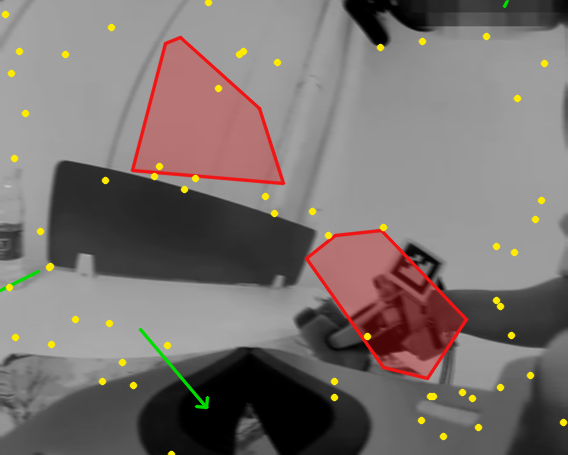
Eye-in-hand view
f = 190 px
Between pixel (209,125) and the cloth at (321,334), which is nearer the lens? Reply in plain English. Going with the cloth at (321,334).
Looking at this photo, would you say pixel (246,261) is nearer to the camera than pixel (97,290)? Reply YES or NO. NO
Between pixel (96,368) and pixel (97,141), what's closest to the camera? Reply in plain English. Pixel (96,368) sits closer.
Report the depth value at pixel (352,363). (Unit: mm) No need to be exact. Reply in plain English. I'd estimate 226 mm.
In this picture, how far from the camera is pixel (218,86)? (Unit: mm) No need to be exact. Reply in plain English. Around 519 mm.
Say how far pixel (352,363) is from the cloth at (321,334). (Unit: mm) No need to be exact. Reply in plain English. That's roughly 61 mm.
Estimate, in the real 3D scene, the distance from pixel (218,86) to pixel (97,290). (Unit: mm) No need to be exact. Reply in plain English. Roughly 659 mm.
